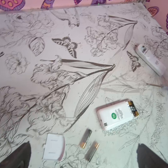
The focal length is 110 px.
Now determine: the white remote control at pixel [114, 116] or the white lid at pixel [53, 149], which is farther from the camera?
The white remote control.
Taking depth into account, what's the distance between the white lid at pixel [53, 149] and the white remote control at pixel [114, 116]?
0.168 m.
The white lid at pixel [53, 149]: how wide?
0.044 m.
